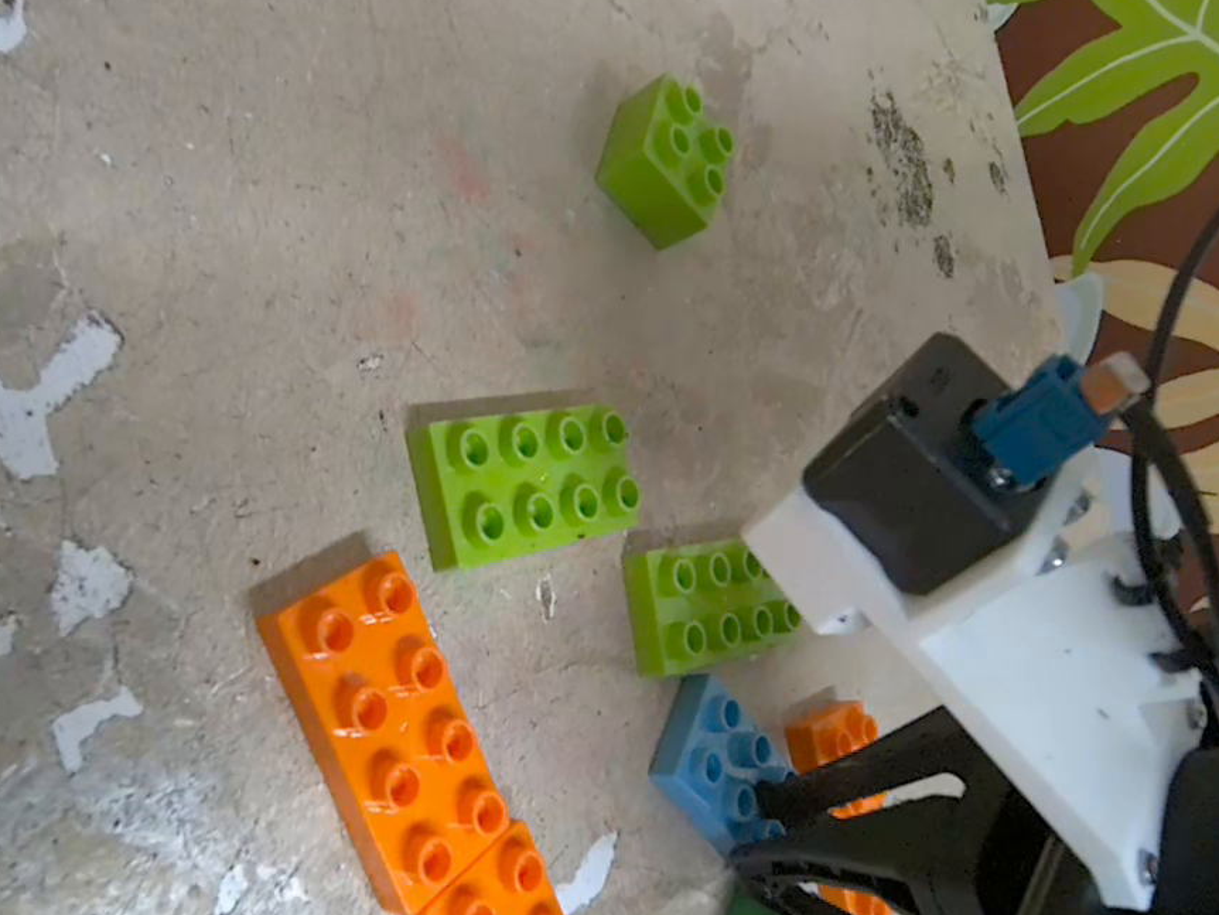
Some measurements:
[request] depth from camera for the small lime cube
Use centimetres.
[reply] 26.7 cm
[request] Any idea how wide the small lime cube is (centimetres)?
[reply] 4.0 cm
